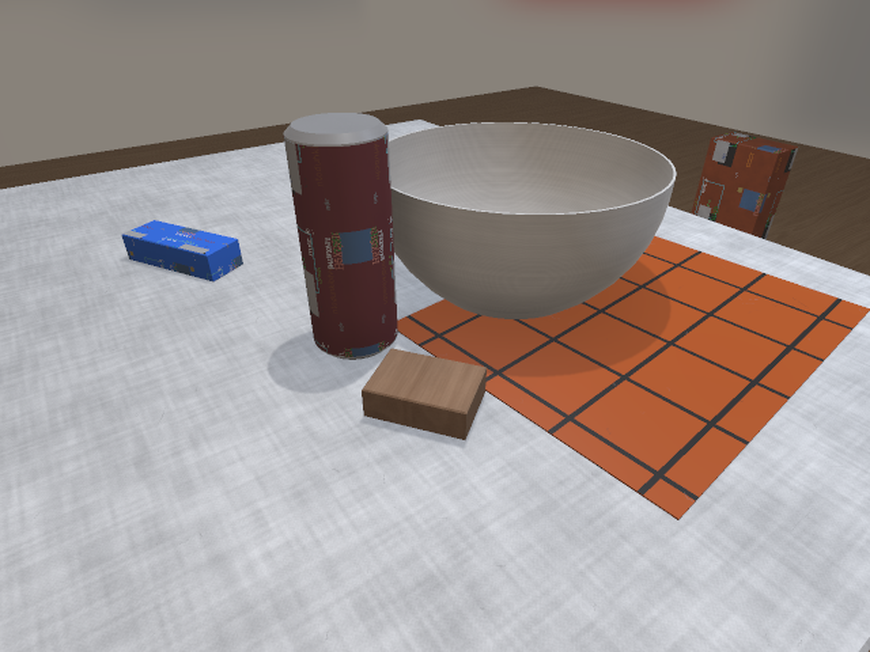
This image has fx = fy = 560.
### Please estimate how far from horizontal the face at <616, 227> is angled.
About 87 deg

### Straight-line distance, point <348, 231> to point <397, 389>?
About 8.6 centimeters

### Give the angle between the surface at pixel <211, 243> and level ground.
About 1 deg

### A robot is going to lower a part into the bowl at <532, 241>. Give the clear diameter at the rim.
About 19.5 centimeters

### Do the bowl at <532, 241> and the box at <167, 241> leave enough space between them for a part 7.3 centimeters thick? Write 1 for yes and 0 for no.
1

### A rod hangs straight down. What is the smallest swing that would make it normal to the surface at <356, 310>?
About 90 deg

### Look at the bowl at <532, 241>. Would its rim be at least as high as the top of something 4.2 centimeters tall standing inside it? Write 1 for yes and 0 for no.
1

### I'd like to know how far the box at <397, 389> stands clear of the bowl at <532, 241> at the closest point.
About 4.8 centimeters

